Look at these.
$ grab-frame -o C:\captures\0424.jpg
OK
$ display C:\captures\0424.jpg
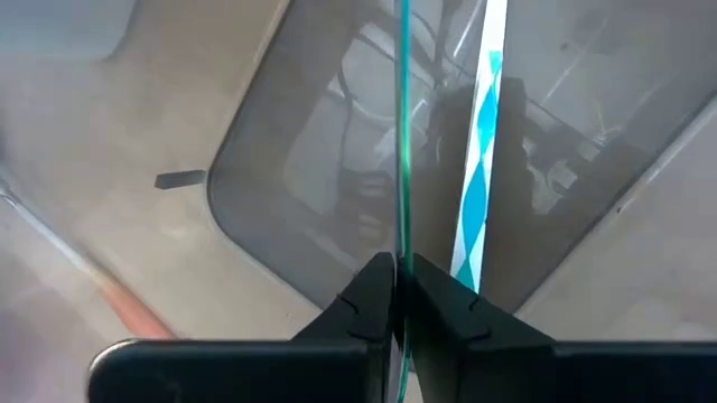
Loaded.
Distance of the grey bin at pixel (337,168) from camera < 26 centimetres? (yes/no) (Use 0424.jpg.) yes
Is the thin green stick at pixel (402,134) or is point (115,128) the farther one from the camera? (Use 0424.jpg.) point (115,128)
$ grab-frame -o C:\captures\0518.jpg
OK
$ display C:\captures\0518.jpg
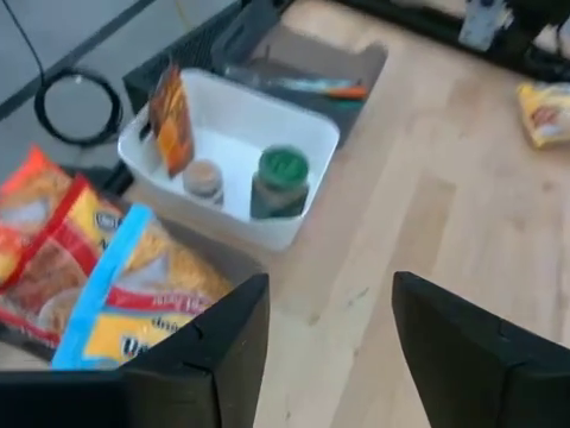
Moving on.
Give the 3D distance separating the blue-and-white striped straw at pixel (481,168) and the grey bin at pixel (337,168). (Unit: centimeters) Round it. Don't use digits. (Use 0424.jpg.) five centimetres
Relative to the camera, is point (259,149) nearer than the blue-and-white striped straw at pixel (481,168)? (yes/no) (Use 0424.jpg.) no
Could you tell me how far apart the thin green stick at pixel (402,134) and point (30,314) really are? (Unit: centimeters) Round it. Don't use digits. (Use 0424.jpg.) twenty-two centimetres
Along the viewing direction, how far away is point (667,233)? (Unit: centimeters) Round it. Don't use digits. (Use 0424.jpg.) ten centimetres
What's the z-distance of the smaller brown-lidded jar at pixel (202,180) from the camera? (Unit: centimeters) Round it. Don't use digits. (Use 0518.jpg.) thirty-eight centimetres
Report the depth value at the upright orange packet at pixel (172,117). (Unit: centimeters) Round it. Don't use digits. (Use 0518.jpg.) thirty-nine centimetres
